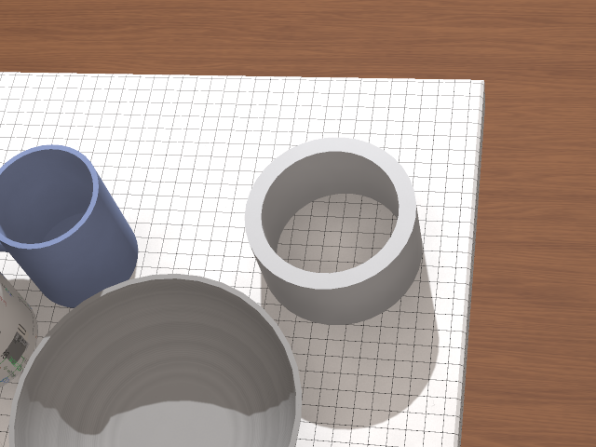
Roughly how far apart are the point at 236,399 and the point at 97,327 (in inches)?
3.42

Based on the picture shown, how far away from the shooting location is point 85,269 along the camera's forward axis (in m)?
0.658

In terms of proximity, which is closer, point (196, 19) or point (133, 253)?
point (133, 253)

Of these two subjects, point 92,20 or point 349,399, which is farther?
point 92,20

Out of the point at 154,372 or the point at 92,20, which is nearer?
the point at 154,372

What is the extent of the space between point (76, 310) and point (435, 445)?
0.206 metres

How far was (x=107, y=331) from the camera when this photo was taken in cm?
65.4

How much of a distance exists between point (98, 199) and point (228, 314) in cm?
9.4

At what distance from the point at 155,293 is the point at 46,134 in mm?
168

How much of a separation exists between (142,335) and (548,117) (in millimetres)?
1157

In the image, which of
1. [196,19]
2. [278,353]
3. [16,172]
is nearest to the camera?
[278,353]

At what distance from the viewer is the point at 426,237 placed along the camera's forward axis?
0.679m

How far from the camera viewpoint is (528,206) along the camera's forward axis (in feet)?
5.382

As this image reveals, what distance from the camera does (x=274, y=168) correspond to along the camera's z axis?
2.167 feet

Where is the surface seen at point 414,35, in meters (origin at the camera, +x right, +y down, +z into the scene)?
(0.180, -0.289, 1.811)

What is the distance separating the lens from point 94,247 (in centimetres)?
64.9

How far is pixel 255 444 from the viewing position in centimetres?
62.7

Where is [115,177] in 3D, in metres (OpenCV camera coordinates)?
(-0.114, -0.029, 0.734)

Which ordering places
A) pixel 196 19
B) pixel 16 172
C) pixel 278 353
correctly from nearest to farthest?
1. pixel 278 353
2. pixel 16 172
3. pixel 196 19

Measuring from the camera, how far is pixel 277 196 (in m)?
0.669

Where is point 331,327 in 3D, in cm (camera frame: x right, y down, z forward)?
(1.9, 5.8, 66.1)

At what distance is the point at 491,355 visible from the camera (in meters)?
1.546

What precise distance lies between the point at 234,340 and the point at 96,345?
0.077 m
